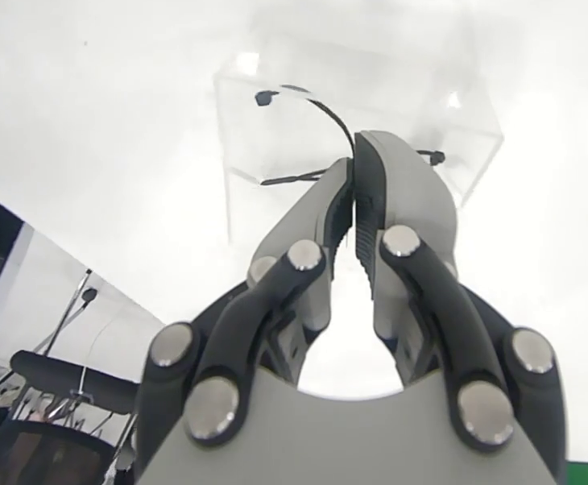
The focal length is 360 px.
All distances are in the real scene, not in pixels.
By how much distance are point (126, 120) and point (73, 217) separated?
0.116 m

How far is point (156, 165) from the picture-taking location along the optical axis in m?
0.214

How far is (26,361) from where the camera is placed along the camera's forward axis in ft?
5.052

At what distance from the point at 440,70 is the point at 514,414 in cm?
11.5

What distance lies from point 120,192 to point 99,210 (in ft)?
0.103

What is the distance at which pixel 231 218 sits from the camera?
9.42 inches

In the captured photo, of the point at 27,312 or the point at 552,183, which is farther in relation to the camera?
the point at 27,312

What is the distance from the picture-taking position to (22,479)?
5.860 ft

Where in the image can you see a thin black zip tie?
(322, 110)

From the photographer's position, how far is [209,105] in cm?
16.8

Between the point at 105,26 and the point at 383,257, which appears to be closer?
the point at 383,257

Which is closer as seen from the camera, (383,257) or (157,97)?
(383,257)

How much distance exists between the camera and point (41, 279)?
7.074 feet

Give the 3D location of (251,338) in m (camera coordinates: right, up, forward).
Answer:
(-0.007, -0.017, 0.078)

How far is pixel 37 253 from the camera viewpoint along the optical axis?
76.41 inches

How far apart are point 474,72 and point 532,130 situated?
4.0 centimetres

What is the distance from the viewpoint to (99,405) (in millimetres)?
1677

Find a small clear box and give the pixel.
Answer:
[474, 134]

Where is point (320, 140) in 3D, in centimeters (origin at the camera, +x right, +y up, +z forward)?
(1.4, 5.0, 16.9)
